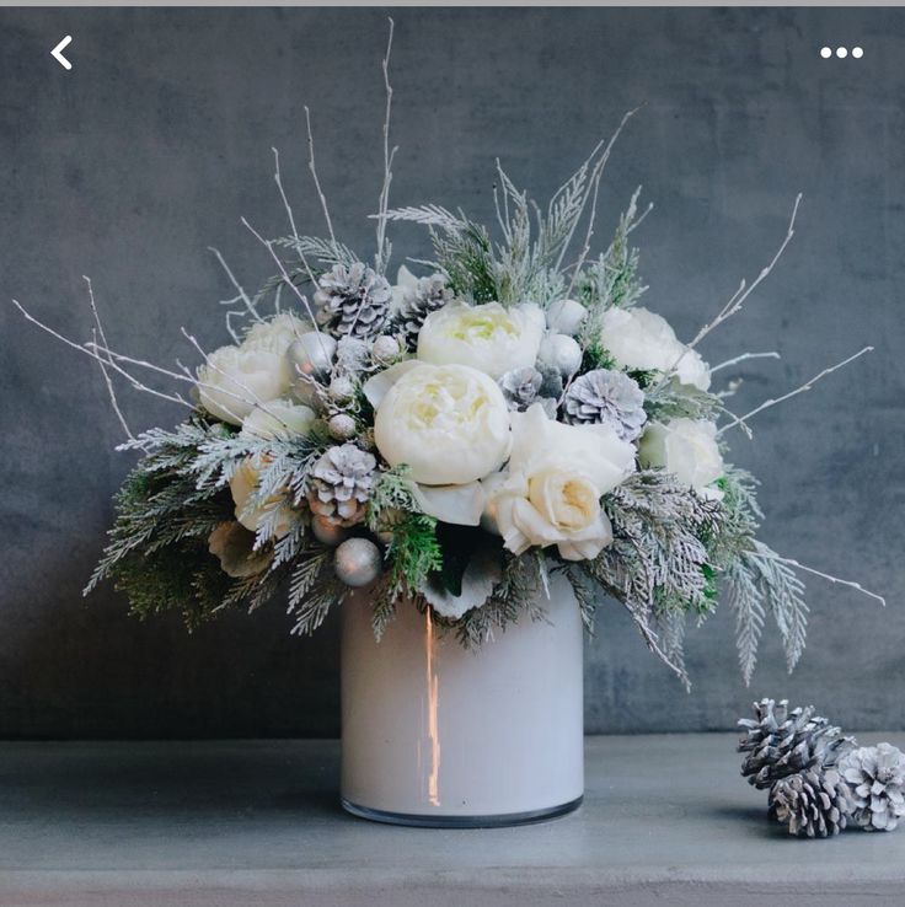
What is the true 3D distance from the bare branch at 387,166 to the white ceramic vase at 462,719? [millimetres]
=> Around 336 mm, point to point.
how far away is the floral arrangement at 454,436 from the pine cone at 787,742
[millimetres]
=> Somewhere around 312 mm.
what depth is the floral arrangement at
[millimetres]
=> Roughly 1056 mm from the viewpoint.
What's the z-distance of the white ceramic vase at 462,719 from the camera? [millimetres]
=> That's 1145 mm.
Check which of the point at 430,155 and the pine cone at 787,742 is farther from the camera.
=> That would be the point at 430,155.
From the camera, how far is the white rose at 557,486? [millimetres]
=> I'd say 1061 mm.
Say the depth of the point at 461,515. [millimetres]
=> Close to 1074 mm.
